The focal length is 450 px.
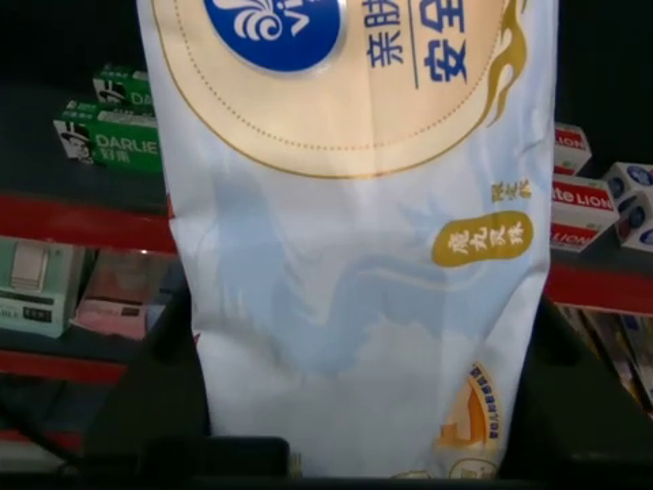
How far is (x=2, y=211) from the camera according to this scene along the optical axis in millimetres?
373

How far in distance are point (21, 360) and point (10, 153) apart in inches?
18.09

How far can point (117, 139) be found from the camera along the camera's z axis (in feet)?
1.213

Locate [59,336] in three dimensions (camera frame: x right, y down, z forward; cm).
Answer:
(-44.0, 15.1, 71.3)

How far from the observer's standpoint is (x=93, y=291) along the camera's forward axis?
2.422 feet

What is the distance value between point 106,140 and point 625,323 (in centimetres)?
94.9

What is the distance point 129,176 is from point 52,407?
913 mm

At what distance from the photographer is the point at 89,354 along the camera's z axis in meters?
0.709

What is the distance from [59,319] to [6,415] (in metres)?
0.510

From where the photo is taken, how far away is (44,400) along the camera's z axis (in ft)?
3.386

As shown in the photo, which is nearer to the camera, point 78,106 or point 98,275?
point 78,106

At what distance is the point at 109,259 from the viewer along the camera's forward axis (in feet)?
2.499

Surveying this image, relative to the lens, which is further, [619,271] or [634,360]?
[634,360]

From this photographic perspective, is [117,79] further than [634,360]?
No

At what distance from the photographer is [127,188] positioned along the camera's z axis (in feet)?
1.253

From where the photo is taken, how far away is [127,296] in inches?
29.21

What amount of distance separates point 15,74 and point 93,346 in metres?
0.440

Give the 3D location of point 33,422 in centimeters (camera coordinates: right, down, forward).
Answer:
(-68.8, 41.6, 101.5)

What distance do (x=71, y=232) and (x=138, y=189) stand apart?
68 mm

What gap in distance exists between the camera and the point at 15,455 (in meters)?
1.034

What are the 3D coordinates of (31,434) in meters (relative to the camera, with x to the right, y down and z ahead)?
(-0.687, 0.442, 1.009)
